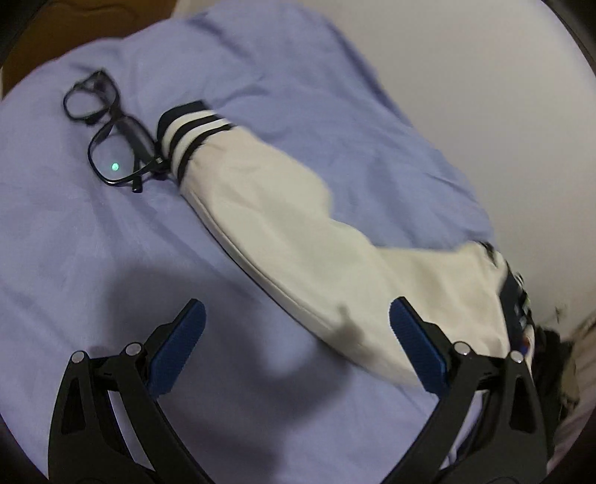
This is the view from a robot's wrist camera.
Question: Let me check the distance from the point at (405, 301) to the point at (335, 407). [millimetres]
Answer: 98 millimetres

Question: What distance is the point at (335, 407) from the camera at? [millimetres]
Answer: 131 millimetres

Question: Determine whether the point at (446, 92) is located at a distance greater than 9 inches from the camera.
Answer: Yes

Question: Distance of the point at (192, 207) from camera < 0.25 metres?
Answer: Yes

